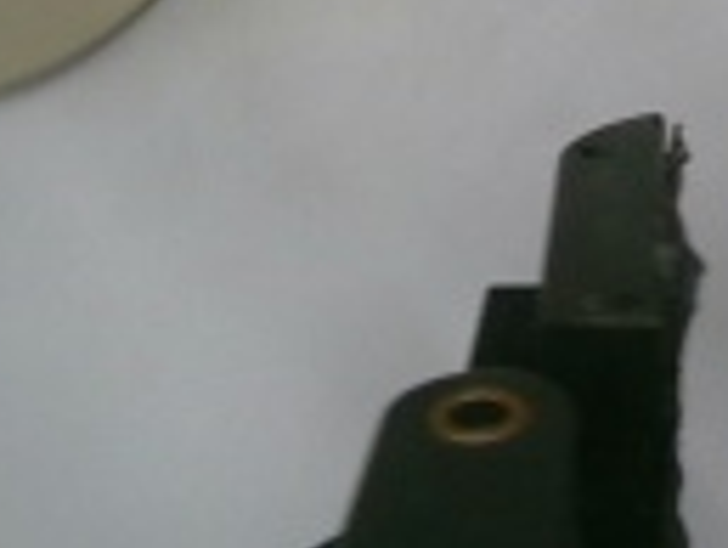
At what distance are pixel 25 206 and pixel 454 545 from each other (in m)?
0.136

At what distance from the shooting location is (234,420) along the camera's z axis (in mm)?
163

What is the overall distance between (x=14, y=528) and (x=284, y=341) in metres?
0.038

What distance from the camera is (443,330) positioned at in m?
0.161

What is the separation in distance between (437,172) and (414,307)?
20 mm

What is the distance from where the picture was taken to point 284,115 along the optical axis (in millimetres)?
183

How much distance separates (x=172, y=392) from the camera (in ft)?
0.551

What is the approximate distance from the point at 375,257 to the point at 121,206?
1.51 inches

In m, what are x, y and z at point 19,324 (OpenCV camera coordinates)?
(-0.044, 0.006, 0.179)

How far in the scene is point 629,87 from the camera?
6.66 inches

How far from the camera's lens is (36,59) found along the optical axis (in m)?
0.192

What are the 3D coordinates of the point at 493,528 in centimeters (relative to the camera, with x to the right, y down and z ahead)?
(0.7, 1.3, 6.4)

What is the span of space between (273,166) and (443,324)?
0.118 ft

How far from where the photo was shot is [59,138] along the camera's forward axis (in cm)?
19.2

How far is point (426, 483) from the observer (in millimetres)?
68

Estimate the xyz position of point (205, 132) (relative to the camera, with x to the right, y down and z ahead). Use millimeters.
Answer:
(-22, -21, 185)

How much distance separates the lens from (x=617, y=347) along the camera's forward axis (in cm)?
7.5

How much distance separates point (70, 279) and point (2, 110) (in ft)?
0.110
